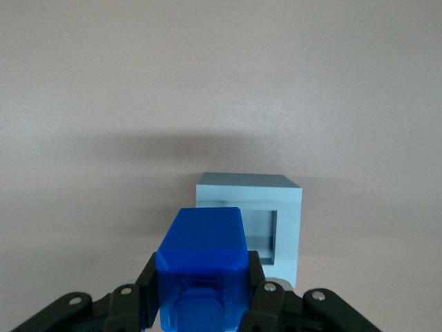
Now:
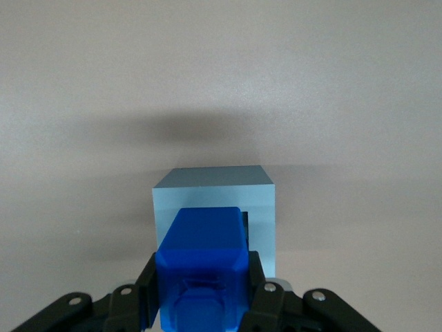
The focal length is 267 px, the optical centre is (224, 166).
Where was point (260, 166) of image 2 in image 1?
[283, 175]
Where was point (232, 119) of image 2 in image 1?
[260, 132]
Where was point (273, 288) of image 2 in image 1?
on the gripper
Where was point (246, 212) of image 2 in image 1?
[274, 212]
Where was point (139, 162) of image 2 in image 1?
[174, 165]
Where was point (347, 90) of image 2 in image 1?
[363, 114]
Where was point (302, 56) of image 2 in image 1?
[326, 82]
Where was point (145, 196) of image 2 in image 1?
[176, 195]
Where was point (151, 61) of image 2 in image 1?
[194, 77]
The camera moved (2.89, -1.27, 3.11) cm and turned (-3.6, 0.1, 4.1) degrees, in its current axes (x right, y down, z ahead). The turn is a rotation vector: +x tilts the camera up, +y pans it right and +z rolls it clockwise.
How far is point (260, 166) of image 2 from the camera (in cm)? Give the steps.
Same point in image 1: (283, 175)
Lens distortion: small
With the camera's turn undone = (283, 175) rotated by (3.6, -0.1, -4.1) degrees = (282, 154)
Disparity in x = 282 - 260 = 22 px
Pixels from centre = 282 - 224 = 58 px
Depth = (focal length × move right - pixels from centre × move ahead) / disparity = (267 × 2.89 - 58 × 3.11) / 22 = (771.63 - 180.38) / 22 = 591.25 / 22 = 26.9 cm
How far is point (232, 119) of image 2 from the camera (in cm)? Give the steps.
Same point in image 1: (260, 132)
Lens distortion: small
With the camera's turn undone = (260, 132) rotated by (3.6, -0.1, -4.1) degrees = (257, 112)
Disparity in x = 257 - 232 = 25 px
Pixels from centre = 257 - 224 = 33 px
Depth = (focal length × move right - pixels from centre × move ahead) / disparity = (267 × 2.89 - 33 × 3.11) / 25 = (771.63 - 102.63) / 25 = 669 / 25 = 26.8 cm
